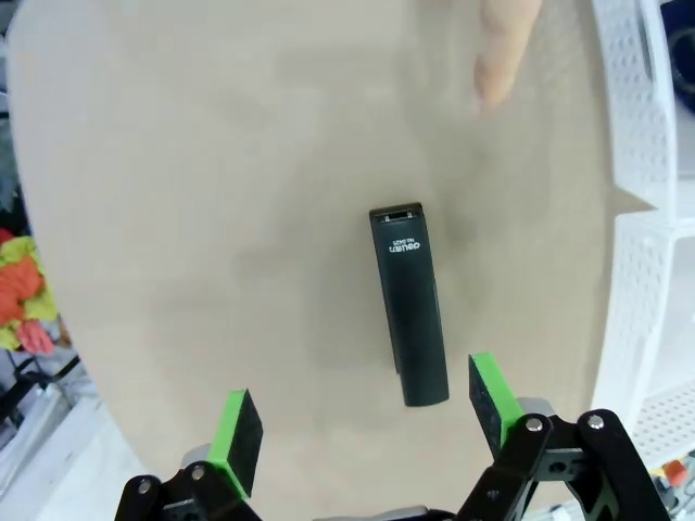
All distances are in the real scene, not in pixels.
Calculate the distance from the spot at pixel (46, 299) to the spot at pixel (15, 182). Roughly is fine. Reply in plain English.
418mm or so.
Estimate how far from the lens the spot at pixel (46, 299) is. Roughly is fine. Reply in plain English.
Its depth is about 1048mm.
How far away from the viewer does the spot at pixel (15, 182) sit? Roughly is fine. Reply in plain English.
I'd say 976mm.
